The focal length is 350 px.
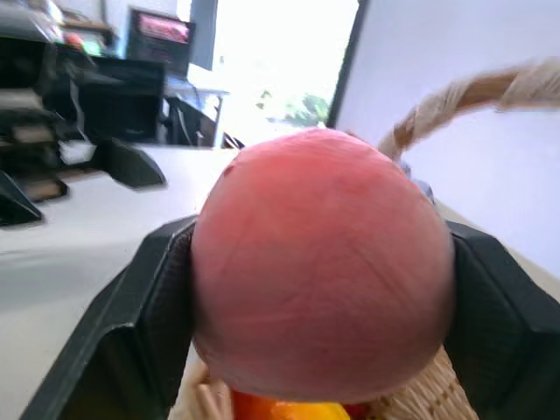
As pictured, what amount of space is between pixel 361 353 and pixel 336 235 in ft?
0.078

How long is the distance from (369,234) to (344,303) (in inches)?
0.55

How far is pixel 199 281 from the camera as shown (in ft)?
0.242

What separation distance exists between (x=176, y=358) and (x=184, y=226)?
0.095ft

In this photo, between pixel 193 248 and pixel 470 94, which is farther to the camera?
pixel 470 94

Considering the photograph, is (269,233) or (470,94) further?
(470,94)

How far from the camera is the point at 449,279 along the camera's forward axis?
0.071 metres

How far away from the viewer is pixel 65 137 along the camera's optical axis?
21.7 cm

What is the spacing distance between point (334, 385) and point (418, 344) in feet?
0.062

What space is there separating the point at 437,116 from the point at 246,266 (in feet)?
0.426

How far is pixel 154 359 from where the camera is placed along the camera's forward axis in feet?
0.200

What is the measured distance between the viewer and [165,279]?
0.066 meters

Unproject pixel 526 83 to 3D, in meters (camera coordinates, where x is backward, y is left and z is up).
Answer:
(-0.122, -0.090, 0.045)

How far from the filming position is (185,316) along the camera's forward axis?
7.5cm

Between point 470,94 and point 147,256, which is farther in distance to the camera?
point 470,94

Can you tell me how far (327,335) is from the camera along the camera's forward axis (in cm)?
6.7

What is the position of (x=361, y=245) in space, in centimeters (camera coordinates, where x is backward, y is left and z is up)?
(-6.6, -1.7, -0.7)

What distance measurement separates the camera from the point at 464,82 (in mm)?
144

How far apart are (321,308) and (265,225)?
0.063 ft

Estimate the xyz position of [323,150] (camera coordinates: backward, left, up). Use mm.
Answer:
(-78, -11, 13)

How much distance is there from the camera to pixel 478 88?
0.453 ft
